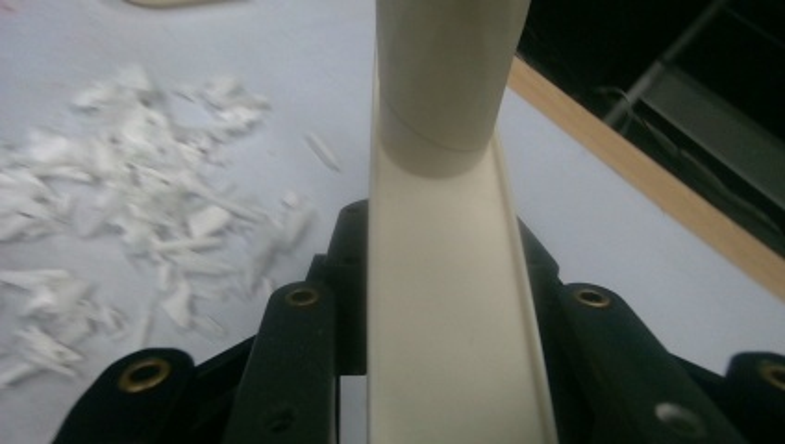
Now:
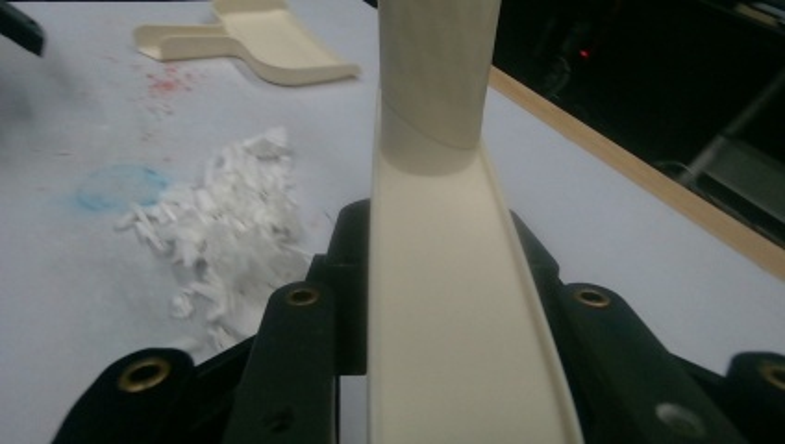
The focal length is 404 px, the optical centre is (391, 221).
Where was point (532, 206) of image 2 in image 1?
hidden
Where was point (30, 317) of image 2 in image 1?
out of view
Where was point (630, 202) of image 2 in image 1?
[544, 145]
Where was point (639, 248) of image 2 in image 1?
[546, 196]
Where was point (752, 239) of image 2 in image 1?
[660, 179]
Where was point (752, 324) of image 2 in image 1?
[642, 270]
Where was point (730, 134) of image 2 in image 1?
[667, 60]
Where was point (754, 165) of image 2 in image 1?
[685, 92]
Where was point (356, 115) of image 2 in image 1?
[240, 46]
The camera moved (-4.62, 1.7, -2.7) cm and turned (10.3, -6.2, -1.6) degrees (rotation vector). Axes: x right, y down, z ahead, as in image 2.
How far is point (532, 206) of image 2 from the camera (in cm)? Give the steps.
In image 1: hidden, so can't triangulate
Depth ≈ 32.5 cm
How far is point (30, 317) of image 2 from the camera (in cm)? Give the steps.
In image 1: out of view, so can't triangulate
Depth ≈ 18.6 cm
